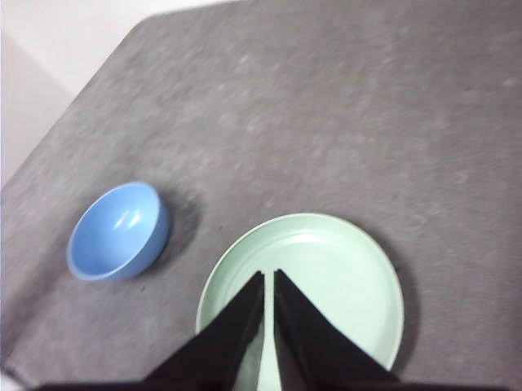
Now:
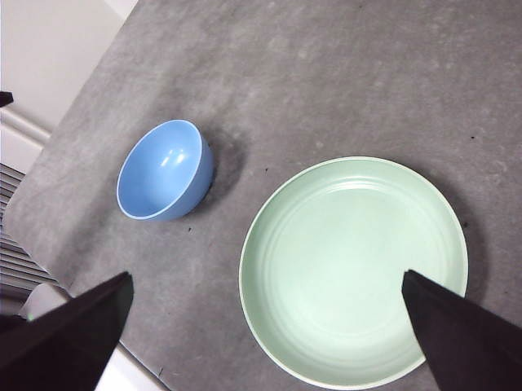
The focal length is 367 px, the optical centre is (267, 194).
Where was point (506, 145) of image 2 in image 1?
[421, 202]
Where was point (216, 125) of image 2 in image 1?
[170, 189]
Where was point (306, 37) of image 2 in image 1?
[253, 114]
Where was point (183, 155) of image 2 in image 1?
[138, 216]
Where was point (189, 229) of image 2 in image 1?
[143, 288]
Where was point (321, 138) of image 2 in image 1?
[270, 198]
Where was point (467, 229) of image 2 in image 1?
[400, 273]
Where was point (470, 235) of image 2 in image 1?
[402, 278]
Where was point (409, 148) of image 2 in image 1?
[345, 206]
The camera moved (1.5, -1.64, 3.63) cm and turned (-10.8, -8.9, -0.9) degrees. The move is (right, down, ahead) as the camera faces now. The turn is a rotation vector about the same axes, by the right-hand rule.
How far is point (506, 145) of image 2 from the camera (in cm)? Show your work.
Match in image 1: (421, 202)
Lens distortion: small
With the camera's turn undone = (421, 202) rotated by (10.8, 8.9, 0.9) degrees = (497, 133)
Parallax in y = 133 - 145 = -12 px
Pixels from centre = 133 - 194 = -61 px
Depth = (focal length * move down - pixels from centre * move ahead) / parallax = (367 * (-1.64) - (-61) * 3.63) / (-12) = (-601.88 - (-221.43)) / (-12) = -380.45 / (-12) = 31.7 cm
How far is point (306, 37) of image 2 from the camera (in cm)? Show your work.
Match in image 1: (253, 114)
Lens distortion: small
With the camera's turn undone = (253, 114) rotated by (10.8, 8.9, 0.9) degrees = (313, 37)
Parallax in x = 313 - 306 = 7 px, too small to triangulate
Depth by eye ~ 49.5 cm
